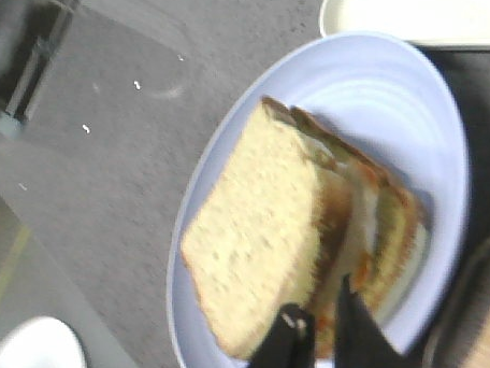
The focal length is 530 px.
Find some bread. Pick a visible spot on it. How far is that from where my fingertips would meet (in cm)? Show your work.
Where the fingertips would meet: pixel (324, 340), depth ≈ 11.7 cm
Bread: pixel (301, 212), depth ≈ 23.6 cm
Forward = object depth − fingertip depth = 23.6 − 11.7 = 11.9 cm
Right of the fingertips ≈ -0.7 cm
Down from the fingertips ≈ -2.4 cm
Straight-line distance = √(forward² + right² + down²) = √(11.9² + (-0.7)² + (-2.4)²) = 12.2 cm
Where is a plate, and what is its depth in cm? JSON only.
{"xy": [365, 83], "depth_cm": 31.1}
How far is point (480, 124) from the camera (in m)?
0.260
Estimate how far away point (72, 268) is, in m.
0.546
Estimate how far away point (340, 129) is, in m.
0.330
